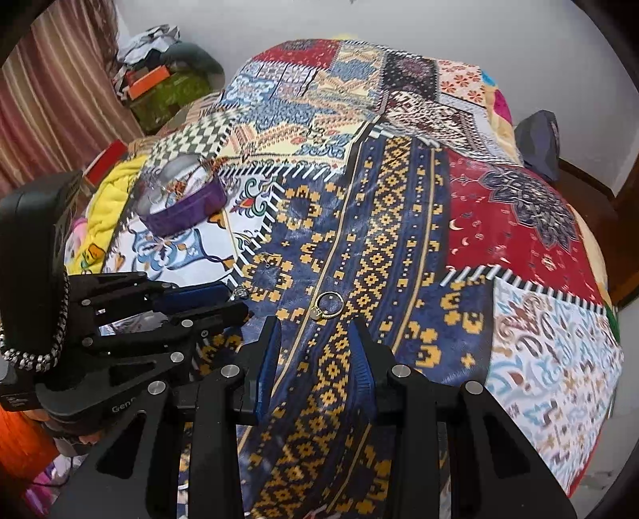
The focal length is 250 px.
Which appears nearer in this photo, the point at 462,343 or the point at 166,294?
the point at 462,343

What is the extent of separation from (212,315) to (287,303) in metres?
0.056

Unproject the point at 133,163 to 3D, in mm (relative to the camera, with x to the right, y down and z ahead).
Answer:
(-441, -249, 456)

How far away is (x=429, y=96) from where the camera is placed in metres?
0.423

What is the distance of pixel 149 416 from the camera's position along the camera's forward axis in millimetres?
49

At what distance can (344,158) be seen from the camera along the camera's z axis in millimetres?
208

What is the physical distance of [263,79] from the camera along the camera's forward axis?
50.3 cm

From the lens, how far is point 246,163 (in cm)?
24.5

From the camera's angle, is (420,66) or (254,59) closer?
(420,66)

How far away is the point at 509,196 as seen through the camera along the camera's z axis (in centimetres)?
14.5

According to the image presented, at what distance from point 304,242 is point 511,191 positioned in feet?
0.604

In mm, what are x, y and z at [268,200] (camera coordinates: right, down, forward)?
(-41, -60, 224)

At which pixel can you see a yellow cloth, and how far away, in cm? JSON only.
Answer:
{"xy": [104, 199], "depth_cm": 42.2}

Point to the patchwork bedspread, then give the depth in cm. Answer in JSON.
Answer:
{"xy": [519, 239], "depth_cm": 12.4}

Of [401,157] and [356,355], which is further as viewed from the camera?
[401,157]

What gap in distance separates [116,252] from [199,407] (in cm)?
26.8

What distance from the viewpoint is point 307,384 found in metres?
0.142

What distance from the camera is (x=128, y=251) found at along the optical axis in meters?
0.217
